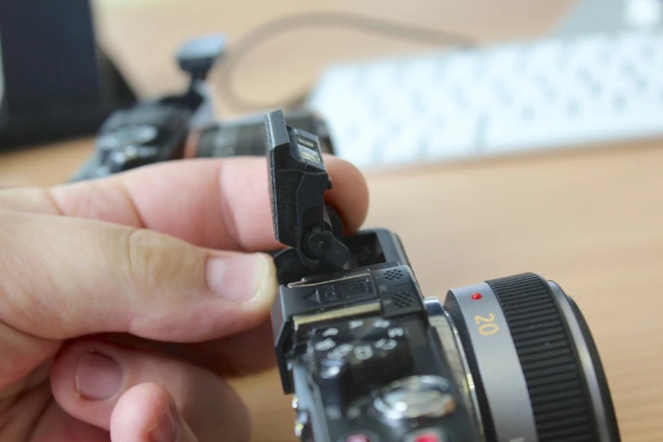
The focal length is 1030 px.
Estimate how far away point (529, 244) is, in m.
0.345
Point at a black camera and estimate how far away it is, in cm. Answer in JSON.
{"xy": [185, 122], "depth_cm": 38.2}
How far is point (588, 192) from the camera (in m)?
0.365
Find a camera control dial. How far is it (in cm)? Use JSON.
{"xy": [359, 356], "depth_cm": 22.9}
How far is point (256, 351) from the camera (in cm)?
30.8
